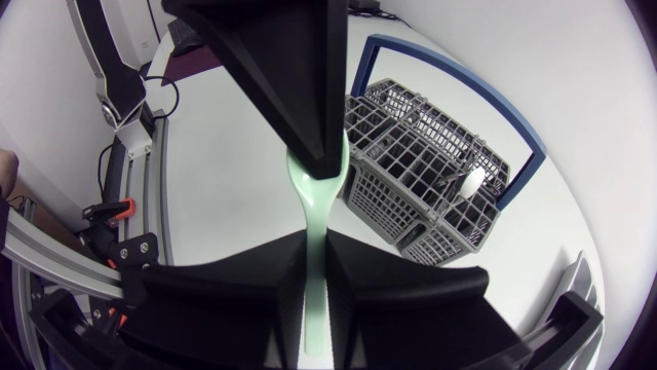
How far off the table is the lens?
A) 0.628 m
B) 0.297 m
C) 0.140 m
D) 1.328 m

B)

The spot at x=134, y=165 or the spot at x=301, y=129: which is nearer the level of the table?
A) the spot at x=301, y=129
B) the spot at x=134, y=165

B)

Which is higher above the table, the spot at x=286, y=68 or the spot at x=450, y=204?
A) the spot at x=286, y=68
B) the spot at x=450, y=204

A)

